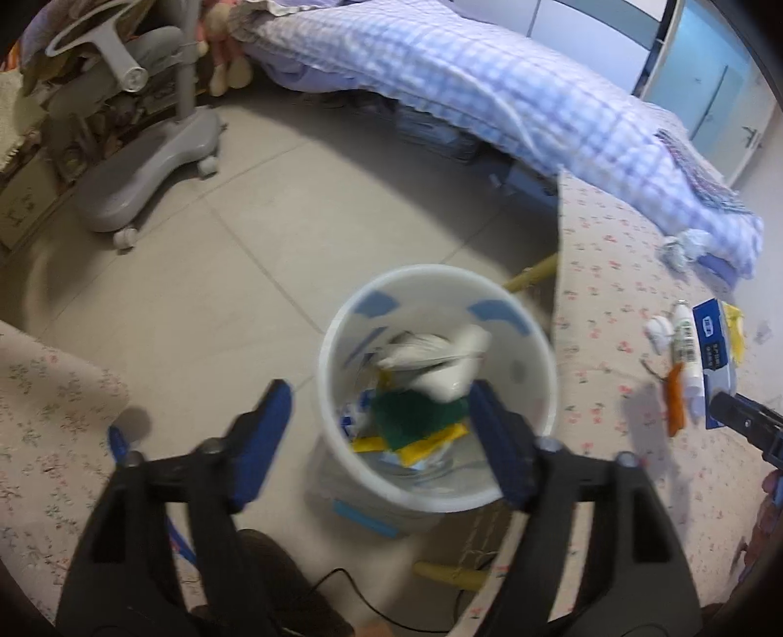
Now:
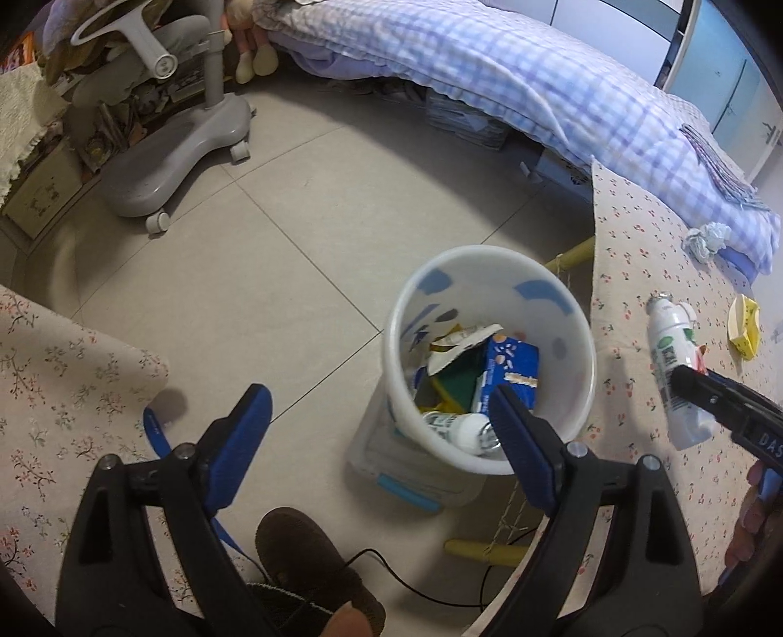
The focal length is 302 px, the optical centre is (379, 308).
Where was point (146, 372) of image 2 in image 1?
[106, 392]
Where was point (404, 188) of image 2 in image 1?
[369, 203]
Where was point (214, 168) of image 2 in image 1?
[183, 182]
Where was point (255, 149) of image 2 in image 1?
[225, 164]
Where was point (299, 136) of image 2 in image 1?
[268, 151]
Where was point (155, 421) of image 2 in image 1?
[121, 439]
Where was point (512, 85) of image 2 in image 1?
[479, 95]
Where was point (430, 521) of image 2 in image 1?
[397, 543]
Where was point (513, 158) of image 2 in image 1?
[483, 170]
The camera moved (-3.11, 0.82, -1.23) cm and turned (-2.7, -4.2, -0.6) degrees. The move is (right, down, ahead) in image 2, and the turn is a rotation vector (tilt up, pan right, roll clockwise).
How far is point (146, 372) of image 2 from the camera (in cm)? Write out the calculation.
Match in image 1: (106, 392)
Lens distortion: too large to triangulate
Depth ≈ 31.9 cm
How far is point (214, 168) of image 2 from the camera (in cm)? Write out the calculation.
Match in image 1: (183, 182)
Lens distortion: too large to triangulate
Depth ≈ 73.4 cm
